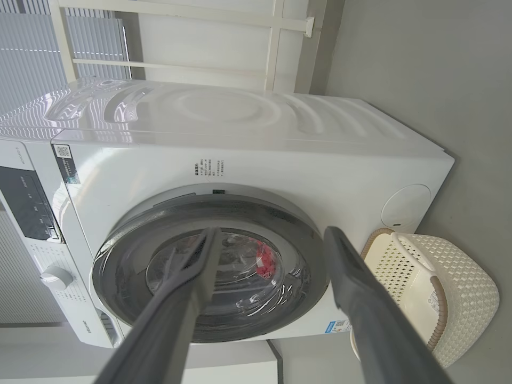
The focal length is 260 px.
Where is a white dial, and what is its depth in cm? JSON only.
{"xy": [53, 278], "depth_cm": 51.8}
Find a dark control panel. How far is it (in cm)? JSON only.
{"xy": [24, 203], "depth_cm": 42.8}
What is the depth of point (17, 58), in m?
1.11
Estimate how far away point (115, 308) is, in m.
0.54
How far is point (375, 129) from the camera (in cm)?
56.8
